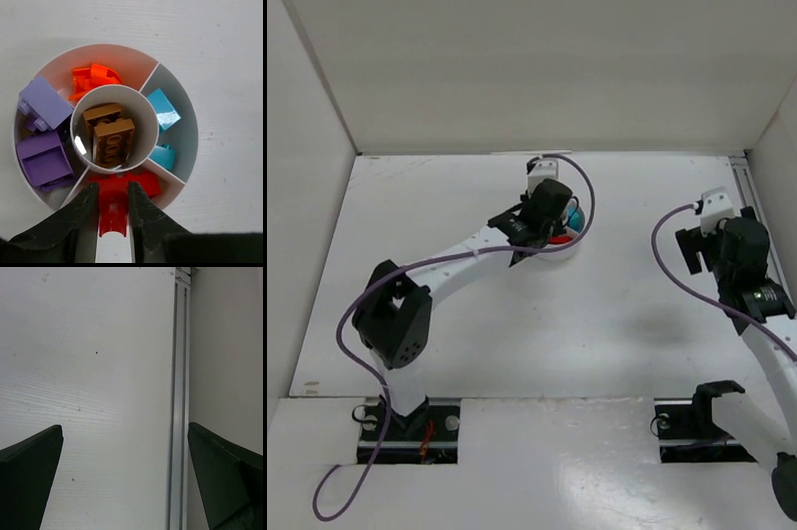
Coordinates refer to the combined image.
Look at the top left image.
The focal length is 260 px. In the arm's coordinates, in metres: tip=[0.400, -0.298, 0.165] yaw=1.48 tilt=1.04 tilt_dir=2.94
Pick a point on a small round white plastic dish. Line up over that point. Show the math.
Small round white plastic dish: pixel (187, 138)
Going straight down, the gripper lands at: (112, 187)
Offset right in the image ≈ 0.073 m
Offset up in the image ≈ 0.043 m
Image right, in the arm's axes = (cos(yaw), sin(yaw)) = (cos(1.48), sin(1.48)) = (0.091, 0.996)
Image up, in the arm's axes = (-sin(yaw), cos(yaw)) = (-0.996, 0.091)
Move = offset right * image right + offset up * image up = 0.073 * (0.091, 0.996) + 0.043 * (-0.996, 0.091) = (-0.036, 0.077) m
Goal = tip + move = (0.400, -0.298) + (-0.036, 0.077) = (0.364, -0.221) m
Distance to move = sqrt((-0.036)^2 + 0.077^2) = 0.085 m
Lined up to begin with (within 0.02 m)? 0.085 >= 0.02, so no
